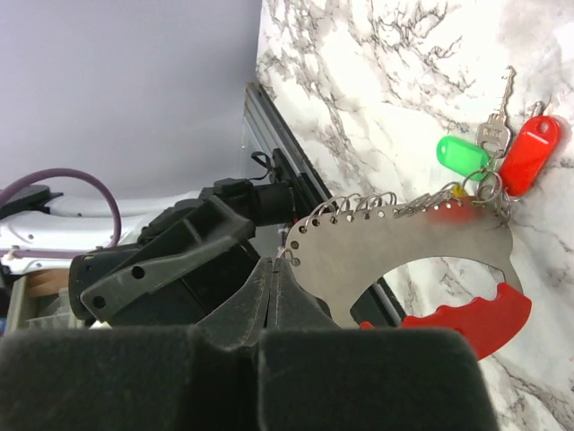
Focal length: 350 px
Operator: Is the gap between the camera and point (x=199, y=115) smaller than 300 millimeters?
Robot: no
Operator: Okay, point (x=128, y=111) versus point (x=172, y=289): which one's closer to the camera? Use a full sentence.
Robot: Measured from the camera, the closer of point (x=128, y=111) and point (x=172, y=289) is point (x=172, y=289).
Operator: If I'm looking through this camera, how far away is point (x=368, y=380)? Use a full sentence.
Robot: The range from the camera to point (x=368, y=380) is 31 millimeters.
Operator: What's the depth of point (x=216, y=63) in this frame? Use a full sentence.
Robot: The depth of point (x=216, y=63) is 641 millimeters.
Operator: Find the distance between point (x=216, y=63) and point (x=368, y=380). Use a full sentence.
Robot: From point (x=216, y=63) to point (x=368, y=380) it is 692 millimeters.
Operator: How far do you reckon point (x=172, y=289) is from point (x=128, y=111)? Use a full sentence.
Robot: Point (x=172, y=289) and point (x=128, y=111) are 538 millimeters apart.
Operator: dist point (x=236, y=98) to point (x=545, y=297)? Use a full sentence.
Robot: Point (x=236, y=98) and point (x=545, y=297) sit about 628 millimeters from each other.
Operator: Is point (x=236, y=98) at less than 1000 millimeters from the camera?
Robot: yes
